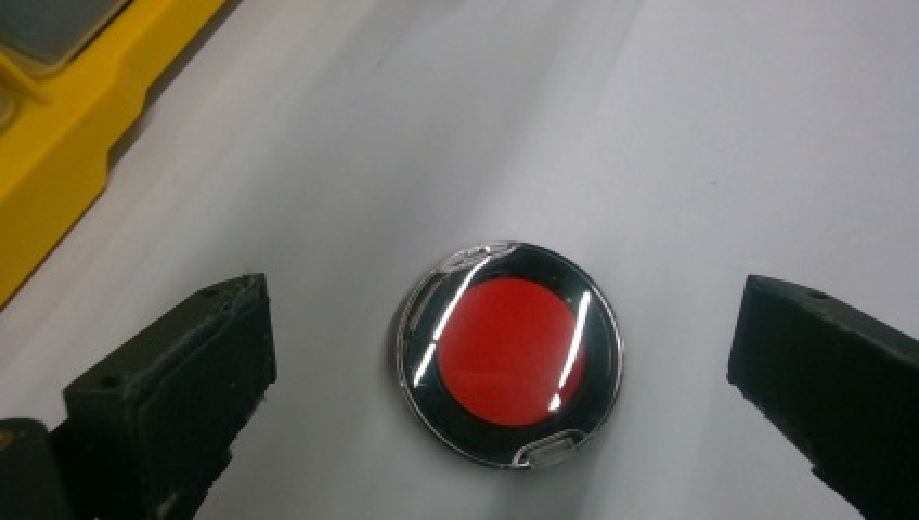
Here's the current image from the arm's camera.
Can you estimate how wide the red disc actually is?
Approximately 4.0 cm
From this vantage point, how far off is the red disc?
Approximately 13.2 cm
